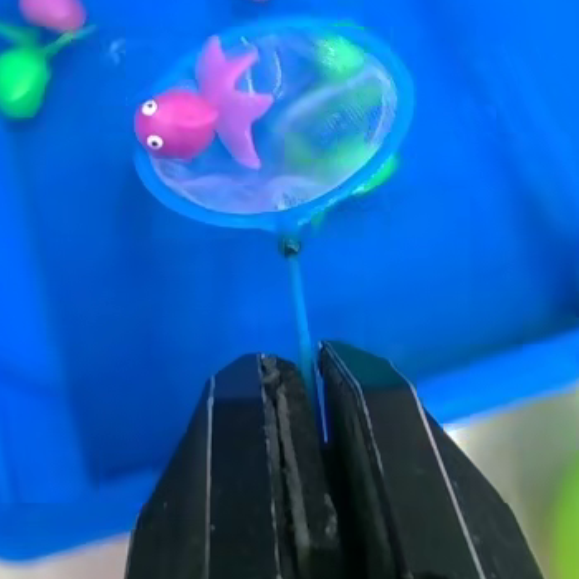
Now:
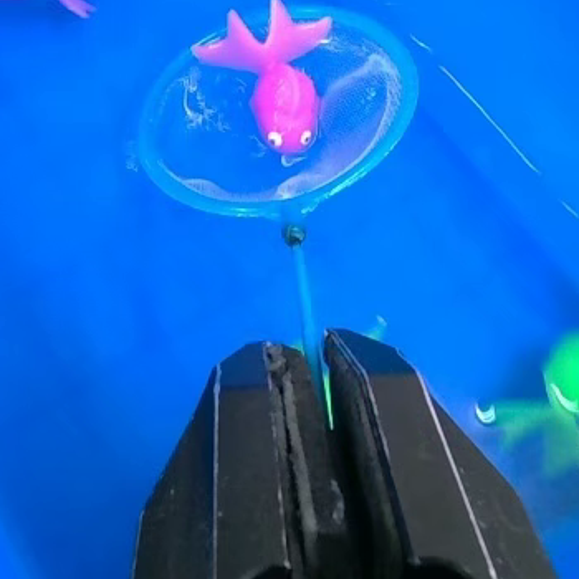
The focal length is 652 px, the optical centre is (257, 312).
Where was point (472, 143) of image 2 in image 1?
[507, 63]
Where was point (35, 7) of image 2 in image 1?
out of view
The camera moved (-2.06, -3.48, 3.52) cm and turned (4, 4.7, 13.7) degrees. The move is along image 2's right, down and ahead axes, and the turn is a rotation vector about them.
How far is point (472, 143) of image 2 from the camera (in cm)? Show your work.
In image 1: (507, 63)
Lens distortion: small
Corrected for the turn = (507, 63) rotated by (-4, -4.7, -13.7) degrees = (385, 76)
Shift in x = 385 − 472 = -87 px
Pixels from centre = 385 − 257 = 128 px
Depth = (focal length × move right − pixels from centre × move ahead) / shift = (652 × (-2.06) − 128 × 3.52) / (-87) = (-1343.12 − 450.56) / (-87) = -1793.68 / (-87) = 20.6 cm
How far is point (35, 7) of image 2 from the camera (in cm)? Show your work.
In image 1: out of view, so can't triangulate
Depth by eye ≈ 22.6 cm
